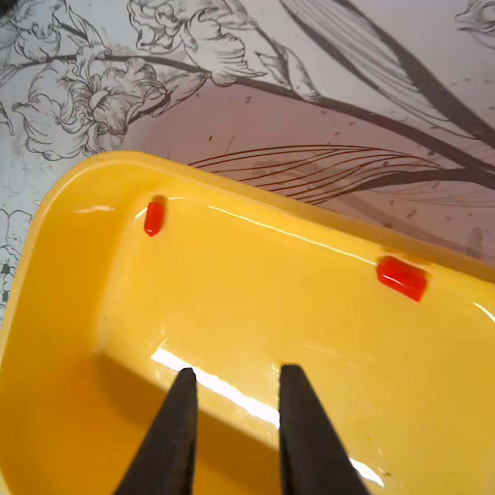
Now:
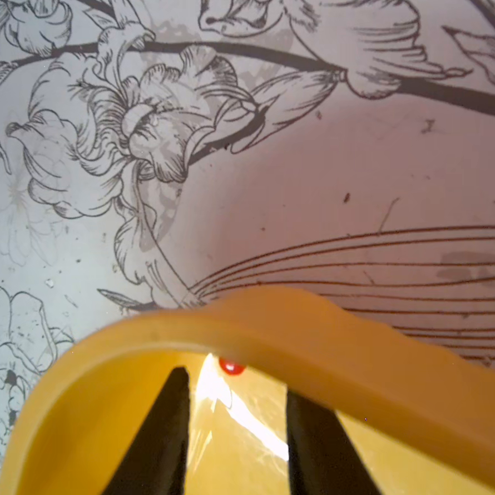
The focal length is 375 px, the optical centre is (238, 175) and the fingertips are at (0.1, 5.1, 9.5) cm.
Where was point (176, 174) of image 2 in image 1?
[121, 130]
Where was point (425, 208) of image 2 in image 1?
[246, 140]
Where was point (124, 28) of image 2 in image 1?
[93, 47]
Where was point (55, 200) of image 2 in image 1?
[44, 150]
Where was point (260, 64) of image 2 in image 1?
[168, 68]
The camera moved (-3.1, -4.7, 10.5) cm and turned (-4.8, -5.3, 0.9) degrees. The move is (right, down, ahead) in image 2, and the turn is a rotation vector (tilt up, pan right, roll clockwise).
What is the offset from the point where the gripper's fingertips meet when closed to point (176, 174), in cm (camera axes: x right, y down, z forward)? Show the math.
Match in image 1: (121, 130)
Lens distortion: small
Without the rotation = (121, 130) rotated by (4.8, 5.3, -0.9) degrees = (156, 101)
Shift in y = 101 − 174 = -73 px
Pixels from centre = 101 − 175 = -74 px
Depth = (focal length × move down − pixels from centre × move ahead) ÷ shift = (375 × (-4.7) − (-74) × 10.5) ÷ (-73) = (-1762.5 − (-777)) ÷ (-73) = -985.5 ÷ (-73) = 13.5 cm
Right of the camera = (x − centre x) × depth ÷ focal length = (176 − 238) × 13.5 ÷ 375 = -2.2 cm
Down from the camera = (y − centre y) × depth ÷ focal length = (174 − 175) × 13.5 ÷ 375 = 0.0 cm
From the fingertips = (right, down, depth) − fingertips = (-2.2, 0.0, 13.5) − (0.1, 5.1, 9.5) = (-2.3, -5.1, 4.0) cm
Between the fingers? no
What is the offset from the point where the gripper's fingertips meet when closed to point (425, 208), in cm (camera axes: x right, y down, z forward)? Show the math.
Match in image 1: (246, 140)
Lens distortion: small
Without the rotation = (246, 140) rotated by (4.8, 5.3, -0.9) degrees = (280, 107)
Shift in x = 280 − 425 = -145 px
Pixels from centre = 280 − 238 = 42 px
Depth = (focal length × move right − pixels from centre × move ahead) ÷ shift = (375 × (-3.1) − 42 × 10.5) ÷ (-145) = (-1162.5 − 441) ÷ (-145) = -1603.5 ÷ (-145) = 11.1 cm
Right of the camera = (x − centre x) × depth ÷ focal length = (425 − 238) × 11.1 ÷ 375 = 5.5 cm
Down from the camera = (y − centre y) × depth ÷ focal length = (208 − 175) × 11.1 ÷ 375 = 1.0 cm
From the fingertips = (right, down, depth) − fingertips = (5.5, 1.0, 11.1) − (0.1, 5.1, 9.5) = (5.4, -4.1, 1.6) cm
Between the fingers? no
